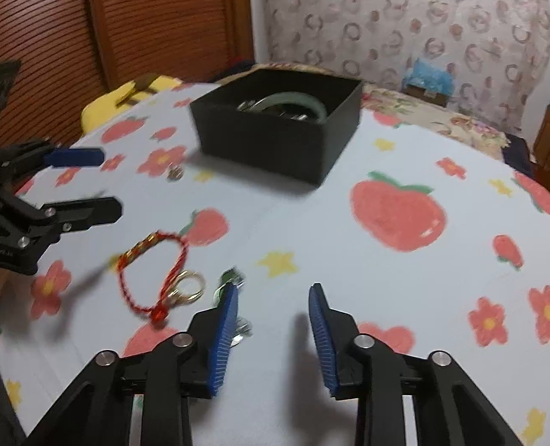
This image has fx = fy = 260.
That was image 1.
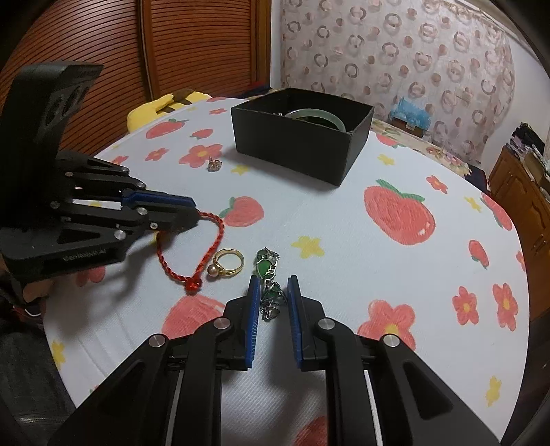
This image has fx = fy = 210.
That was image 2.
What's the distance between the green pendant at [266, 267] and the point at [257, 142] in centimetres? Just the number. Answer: 13.9
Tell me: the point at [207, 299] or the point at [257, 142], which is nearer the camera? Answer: point at [207, 299]
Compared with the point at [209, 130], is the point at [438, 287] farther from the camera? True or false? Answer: False.
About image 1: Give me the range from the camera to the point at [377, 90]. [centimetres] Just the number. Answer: 111.7
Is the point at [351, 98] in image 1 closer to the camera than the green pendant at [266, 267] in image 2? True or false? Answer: False.
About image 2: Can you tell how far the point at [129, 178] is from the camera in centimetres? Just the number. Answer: 13.5
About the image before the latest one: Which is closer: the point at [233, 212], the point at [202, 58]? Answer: point at [233, 212]
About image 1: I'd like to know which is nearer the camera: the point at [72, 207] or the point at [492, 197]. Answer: point at [72, 207]
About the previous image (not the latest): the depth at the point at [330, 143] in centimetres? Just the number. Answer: 18.8
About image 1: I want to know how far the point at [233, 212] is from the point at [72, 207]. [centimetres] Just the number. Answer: 11.5
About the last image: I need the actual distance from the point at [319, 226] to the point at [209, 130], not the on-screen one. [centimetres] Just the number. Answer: 23.6
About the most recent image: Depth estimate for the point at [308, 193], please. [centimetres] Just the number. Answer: 18.8
